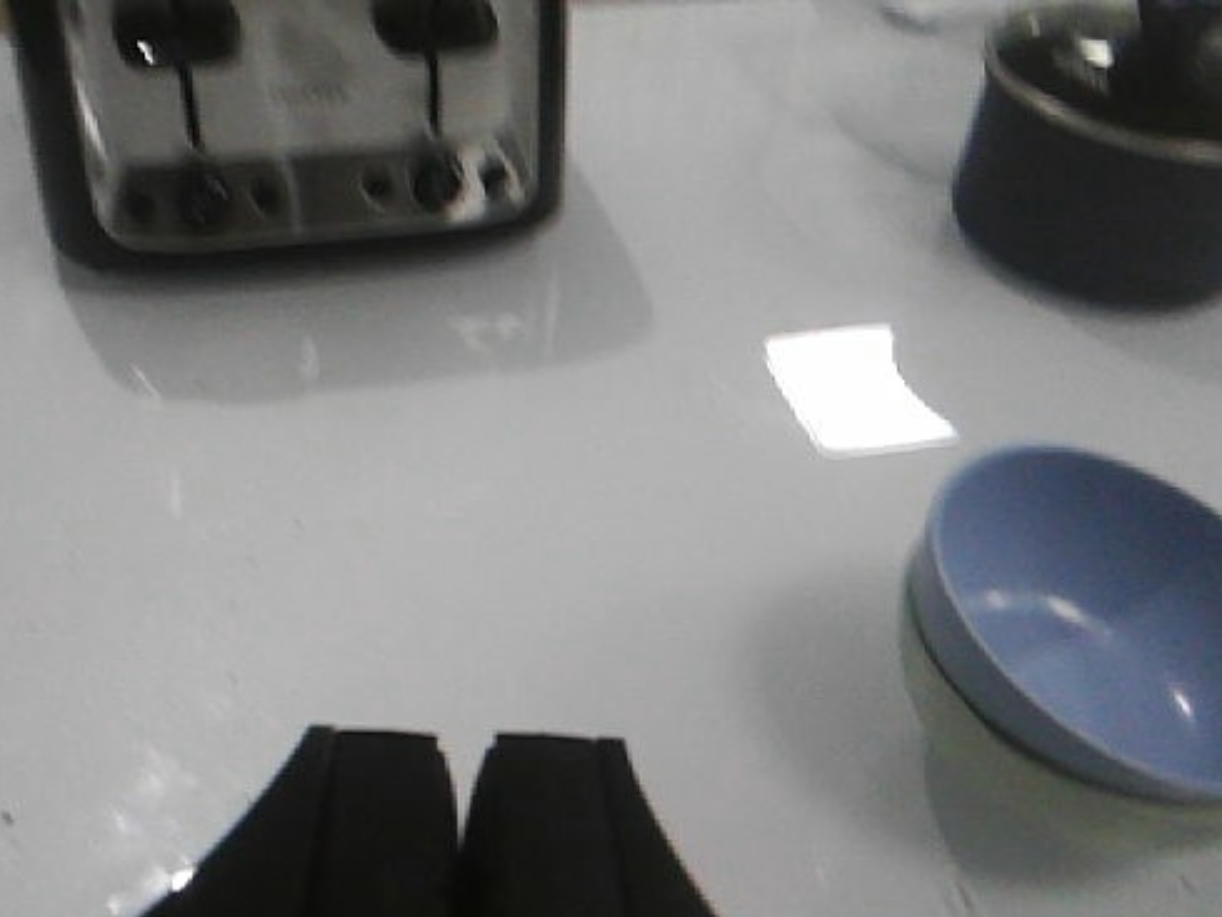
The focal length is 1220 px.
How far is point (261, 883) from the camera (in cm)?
8.9
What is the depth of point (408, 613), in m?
0.472
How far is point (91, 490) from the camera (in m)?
0.519
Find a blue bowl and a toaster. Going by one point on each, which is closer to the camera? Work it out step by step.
Blue bowl: pixel (1090, 600), depth ≈ 44.8 cm
Toaster: pixel (201, 126), depth ≈ 57.5 cm
Compare the depths: 44.8 < 57.5
Answer: blue bowl
